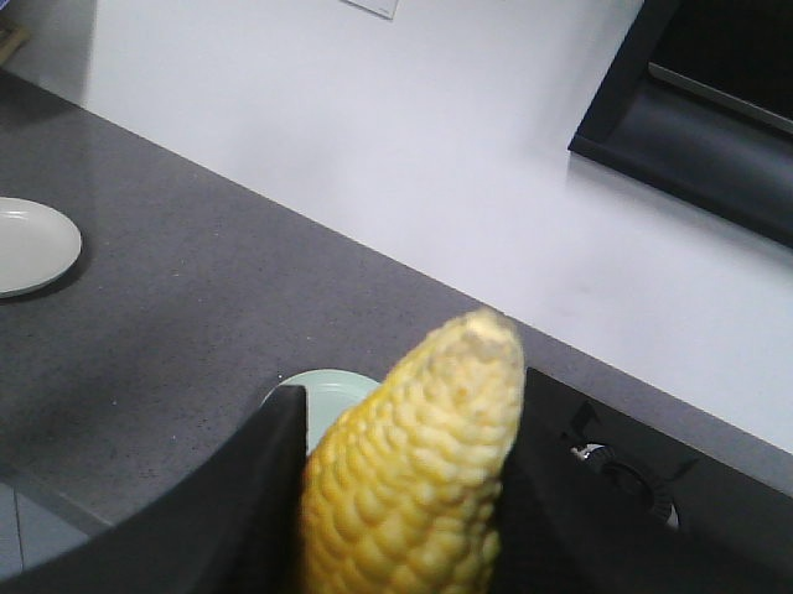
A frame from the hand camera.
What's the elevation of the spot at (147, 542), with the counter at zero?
20.2 inches

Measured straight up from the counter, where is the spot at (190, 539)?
20.2 inches

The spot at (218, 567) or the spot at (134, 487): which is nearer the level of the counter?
the spot at (134, 487)

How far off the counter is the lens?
22.8 inches

